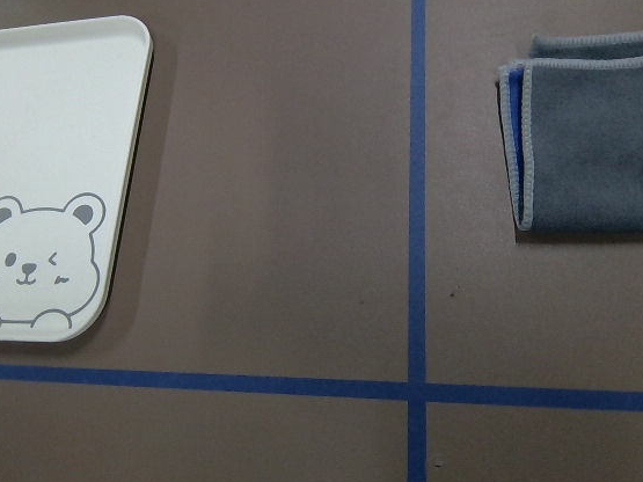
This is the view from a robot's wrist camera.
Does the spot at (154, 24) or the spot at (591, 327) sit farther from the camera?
spot at (154, 24)
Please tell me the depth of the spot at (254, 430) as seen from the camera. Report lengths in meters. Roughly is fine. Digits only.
0.32
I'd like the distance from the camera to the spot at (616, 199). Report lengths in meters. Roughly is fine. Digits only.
0.31
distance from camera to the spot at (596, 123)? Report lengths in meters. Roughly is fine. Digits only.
0.33
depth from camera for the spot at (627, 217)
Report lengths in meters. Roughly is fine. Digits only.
0.31
